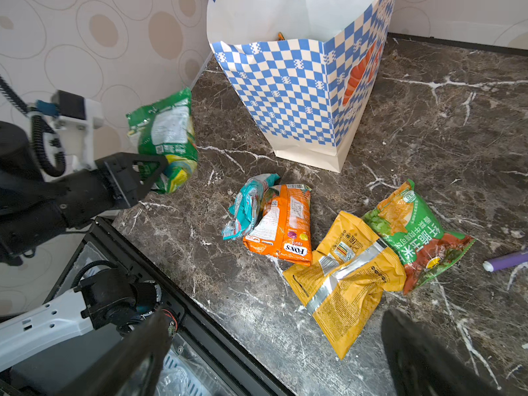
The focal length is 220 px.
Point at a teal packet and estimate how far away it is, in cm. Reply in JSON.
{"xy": [247, 208], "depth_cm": 39.7}
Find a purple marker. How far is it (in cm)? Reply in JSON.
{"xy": [488, 264], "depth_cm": 33.8}
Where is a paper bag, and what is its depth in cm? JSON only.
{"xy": [301, 83], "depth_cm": 27.4}
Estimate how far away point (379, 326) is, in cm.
36.8
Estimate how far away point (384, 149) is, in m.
0.446
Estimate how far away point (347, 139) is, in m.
0.407
